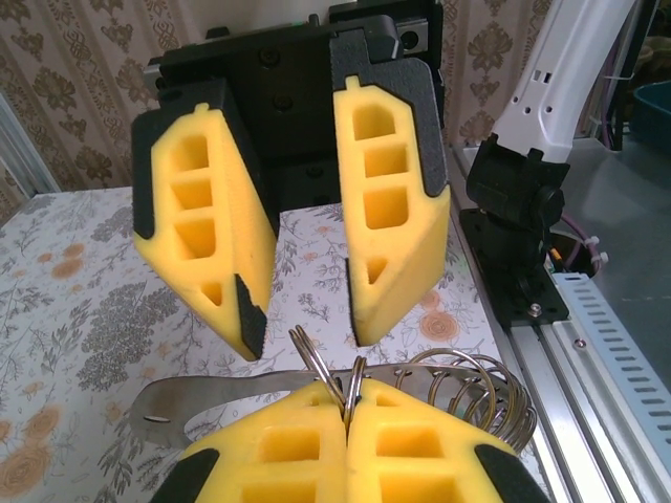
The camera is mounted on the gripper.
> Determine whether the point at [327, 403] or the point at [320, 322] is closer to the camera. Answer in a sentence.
The nearer one is the point at [327, 403].
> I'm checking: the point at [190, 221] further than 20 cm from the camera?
no
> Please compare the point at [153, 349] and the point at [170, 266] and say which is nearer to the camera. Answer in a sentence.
The point at [170, 266] is nearer the lens.
